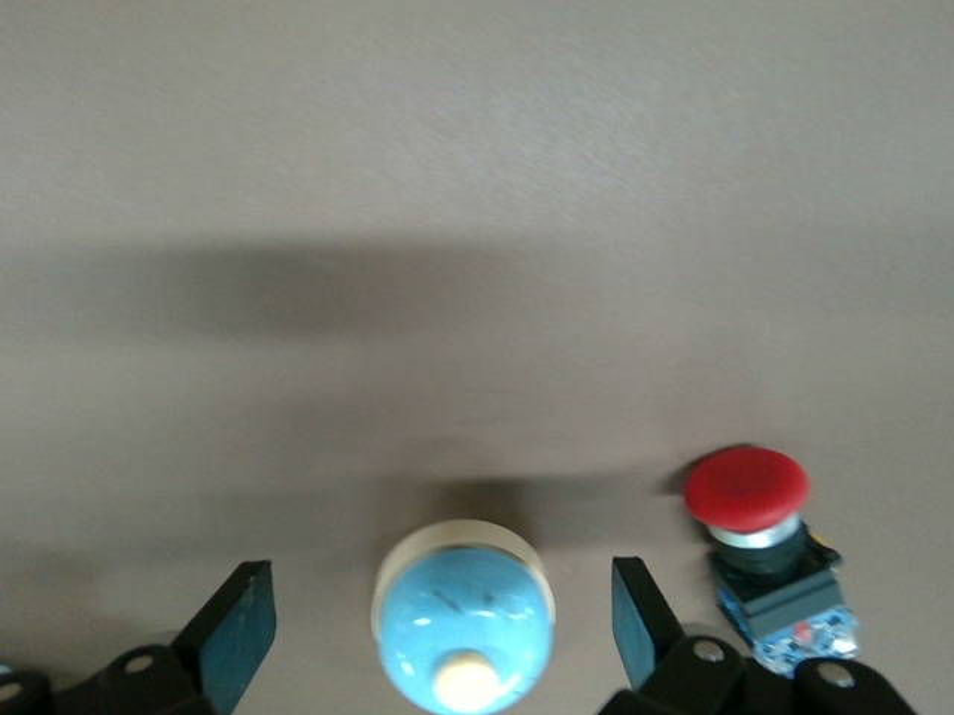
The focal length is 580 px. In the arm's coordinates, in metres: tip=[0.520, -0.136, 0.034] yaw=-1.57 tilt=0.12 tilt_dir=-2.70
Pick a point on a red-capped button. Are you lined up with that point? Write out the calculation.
Red-capped button: at (743, 490)
Spot straight below the gripper: (442, 503)
Gap right in the picture ~ 0.097 m
Gap up in the picture ~ 0.012 m
Picture right, in the arm's axes = (cos(yaw), sin(yaw)) = (cos(-1.57), sin(-1.57)) = (0.001, -1.000)
Picture up, in the arm's axes = (-sin(yaw), cos(yaw)) = (1.000, 0.001)
Move = gap right * picture right + gap up * picture up = 0.097 * (0.001, -1.000) + 0.012 * (1.000, 0.001) = (0.012, -0.097) m
New position = tip + move = (0.520, -0.136) + (0.012, -0.097) = (0.532, -0.233) m
Length of the move = sqrt(0.012**2 + (-0.097)**2) = 0.098 m
Lined up (within 0.02 m)? 0.098 >= 0.02, so no
